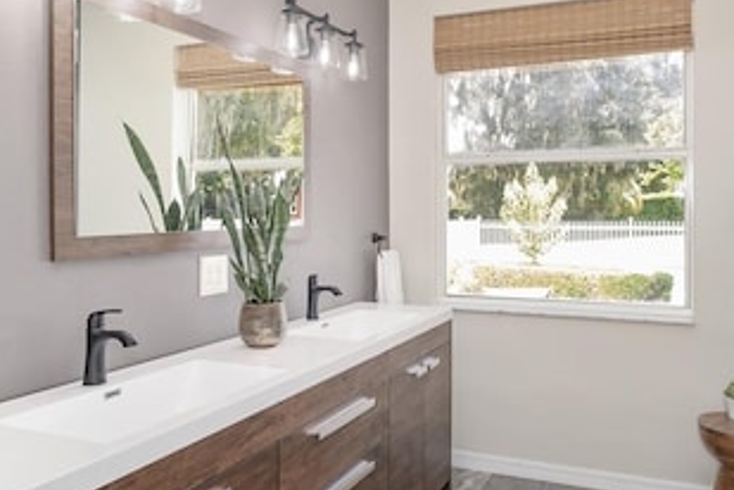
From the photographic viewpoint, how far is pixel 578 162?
2831 millimetres

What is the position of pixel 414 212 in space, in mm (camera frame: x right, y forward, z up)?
(259, 3159, 165)

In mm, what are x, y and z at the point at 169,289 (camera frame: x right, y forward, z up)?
(-564, 1955, -126)

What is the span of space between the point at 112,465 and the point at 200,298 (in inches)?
37.5

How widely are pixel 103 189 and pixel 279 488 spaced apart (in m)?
0.88

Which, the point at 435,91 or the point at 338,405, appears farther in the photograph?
the point at 435,91

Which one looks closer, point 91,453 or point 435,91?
point 91,453

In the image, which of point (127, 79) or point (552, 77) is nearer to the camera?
point (127, 79)

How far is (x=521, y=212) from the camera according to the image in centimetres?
297

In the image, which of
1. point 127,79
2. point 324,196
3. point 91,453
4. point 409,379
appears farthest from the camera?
point 324,196

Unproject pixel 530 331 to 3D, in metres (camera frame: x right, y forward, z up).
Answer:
(0.79, 2.92, -0.40)

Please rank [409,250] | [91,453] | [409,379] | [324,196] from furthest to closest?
[409,250] > [324,196] > [409,379] > [91,453]

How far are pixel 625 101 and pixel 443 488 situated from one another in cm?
188

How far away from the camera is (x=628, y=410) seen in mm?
2715

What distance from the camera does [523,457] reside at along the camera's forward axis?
294cm

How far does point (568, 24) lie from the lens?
2.75 meters

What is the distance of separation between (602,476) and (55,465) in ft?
7.83

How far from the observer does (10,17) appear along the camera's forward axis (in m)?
1.51

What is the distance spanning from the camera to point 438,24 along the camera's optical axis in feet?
10.0

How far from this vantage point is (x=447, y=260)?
3146 mm

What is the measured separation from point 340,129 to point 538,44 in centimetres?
99

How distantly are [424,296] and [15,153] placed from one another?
2.01 meters

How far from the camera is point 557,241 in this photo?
2903mm
